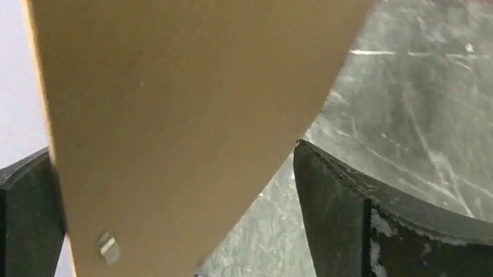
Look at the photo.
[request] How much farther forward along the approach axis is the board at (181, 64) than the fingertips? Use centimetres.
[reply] About 1.4 cm along the axis.
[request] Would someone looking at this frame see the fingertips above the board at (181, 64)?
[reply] No.
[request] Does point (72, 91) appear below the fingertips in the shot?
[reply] No.
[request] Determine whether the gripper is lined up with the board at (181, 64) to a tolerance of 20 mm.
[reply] no
